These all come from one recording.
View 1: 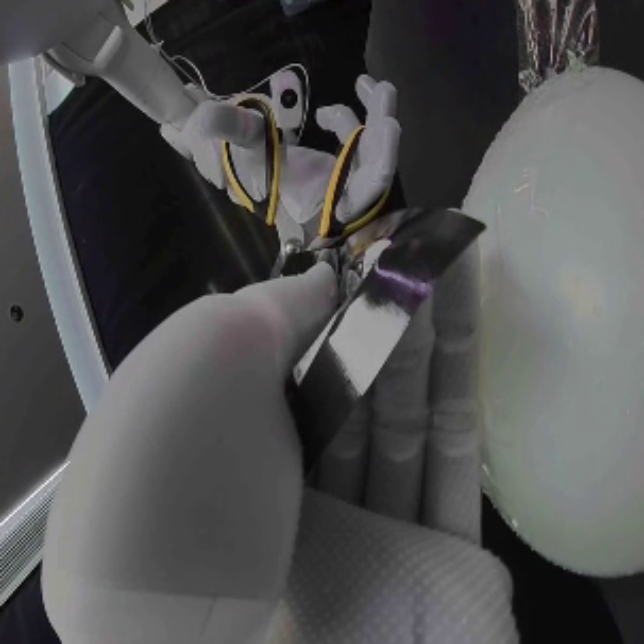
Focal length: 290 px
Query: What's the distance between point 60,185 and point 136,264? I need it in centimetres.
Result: 72.9
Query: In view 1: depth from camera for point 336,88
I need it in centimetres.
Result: 107.1
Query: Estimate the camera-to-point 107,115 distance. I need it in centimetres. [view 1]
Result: 112.8
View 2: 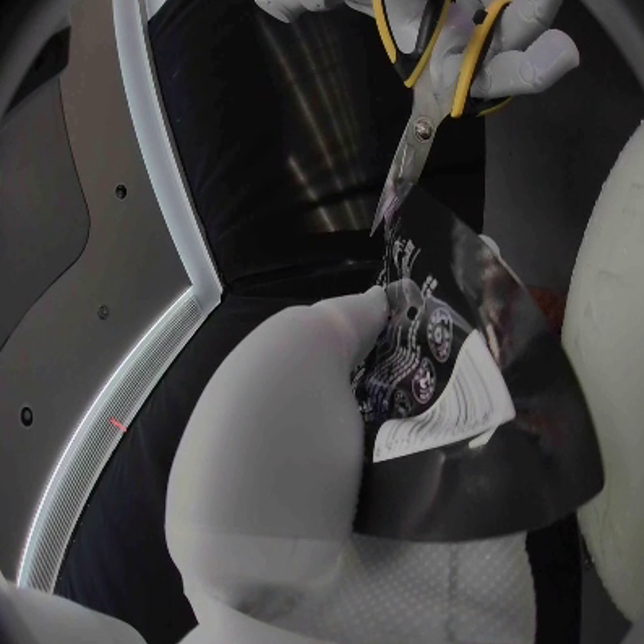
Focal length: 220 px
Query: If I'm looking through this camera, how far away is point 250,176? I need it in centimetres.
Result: 124.8
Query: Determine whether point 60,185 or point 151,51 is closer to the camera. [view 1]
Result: point 151,51
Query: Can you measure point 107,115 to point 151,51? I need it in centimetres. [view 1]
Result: 129.7
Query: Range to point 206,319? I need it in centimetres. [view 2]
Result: 163.5
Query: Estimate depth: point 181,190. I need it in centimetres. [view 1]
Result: 124.1
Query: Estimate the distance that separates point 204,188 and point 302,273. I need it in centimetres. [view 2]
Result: 89.5
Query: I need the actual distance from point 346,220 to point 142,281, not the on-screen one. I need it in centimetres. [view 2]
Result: 137.8
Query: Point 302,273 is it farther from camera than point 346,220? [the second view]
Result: Yep
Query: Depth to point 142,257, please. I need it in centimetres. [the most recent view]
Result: 119.5
